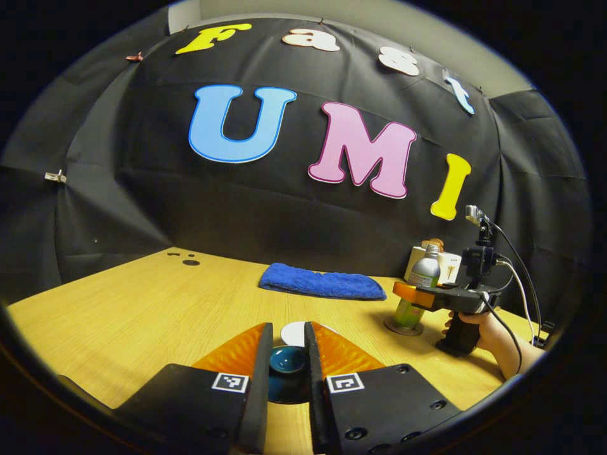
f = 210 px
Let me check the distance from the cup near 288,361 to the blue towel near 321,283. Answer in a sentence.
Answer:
The Euclidean distance from the cup near 288,361 to the blue towel near 321,283 measures 0.456 meters.
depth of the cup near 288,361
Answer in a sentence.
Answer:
The depth of the cup near 288,361 is 0.103 meters.
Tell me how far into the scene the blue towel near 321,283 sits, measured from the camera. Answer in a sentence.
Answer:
The blue towel near 321,283 is at a depth of 0.548 meters.
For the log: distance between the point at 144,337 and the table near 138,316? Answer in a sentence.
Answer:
As the crow flies, the point at 144,337 to the table near 138,316 is 0.060 meters.
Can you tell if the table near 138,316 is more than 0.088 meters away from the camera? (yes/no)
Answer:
Yes
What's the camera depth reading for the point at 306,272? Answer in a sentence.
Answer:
The distance from the camera to the point at 306,272 is 0.638 meters.
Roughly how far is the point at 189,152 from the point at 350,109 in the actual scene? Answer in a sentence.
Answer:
The direct distance between the point at 189,152 and the point at 350,109 works out to 0.569 meters.
